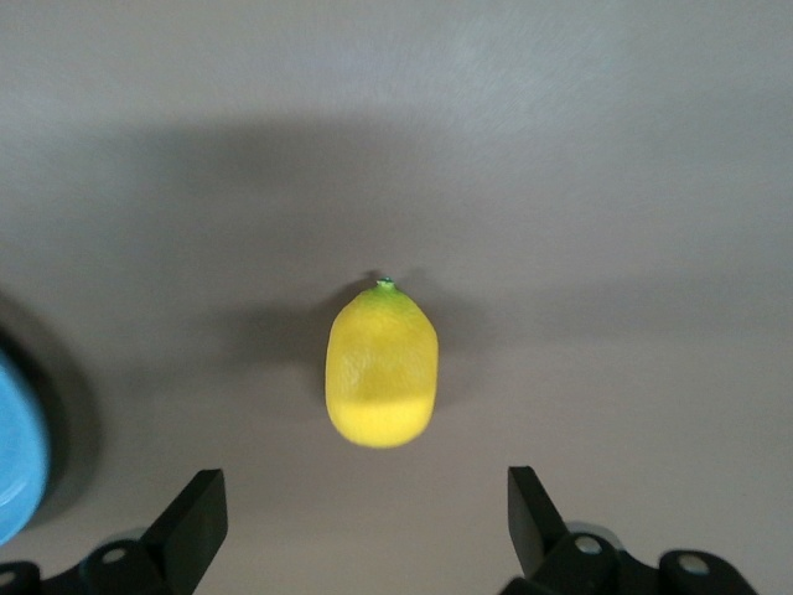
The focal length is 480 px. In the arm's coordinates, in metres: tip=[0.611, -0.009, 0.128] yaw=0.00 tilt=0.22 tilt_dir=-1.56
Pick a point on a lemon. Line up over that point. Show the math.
Lemon: at (381, 366)
Going straight down, the gripper lands at: (375, 368)
Offset right in the picture ≈ 0.003 m
Offset up in the picture ≈ 0.001 m
Picture right, in the arm's axes = (cos(yaw), sin(yaw)) = (cos(0.00), sin(0.00)) = (1.000, 0.000)
Picture up, in the arm's axes = (-sin(yaw), cos(yaw)) = (0.000, 1.000)
Move = offset right × picture right + offset up × picture up = 0.003 × (1.000, 0.000) + 0.001 × (0.000, 1.000) = (0.003, 0.001) m
Goal = tip + move = (0.611, -0.009) + (0.003, 0.001) = (0.614, -0.008) m
Length of the move = √(0.003² + 0.001²) = 0.003 m
Lined up before moving (within 0.02 m)? 0.003 < 0.02, so yes
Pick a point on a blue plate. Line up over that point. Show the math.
Blue plate: at (22, 427)
Going straight down, the gripper lands at: (375, 368)
Offset right in the picture ≈ -0.218 m
Offset up in the picture ≈ -0.056 m
Picture right, in the arm's axes = (cos(yaw), sin(yaw)) = (cos(0.00), sin(0.00)) = (1.000, 0.000)
Picture up, in the arm's axes = (-sin(yaw), cos(yaw)) = (0.000, 1.000)
Move = offset right × picture right + offset up × picture up = -0.218 × (1.000, 0.000) + (-0.056) × (0.000, 1.000) = (-0.218, -0.056) m
Goal = tip + move = (0.611, -0.009) + (-0.218, -0.056) = (0.393, -0.065) m
Length of the move = √((-0.218)² + (-0.056)²) = 0.225 m
Lined up before moving (within 0.02 m)? 0.225 ≥ 0.02, so no
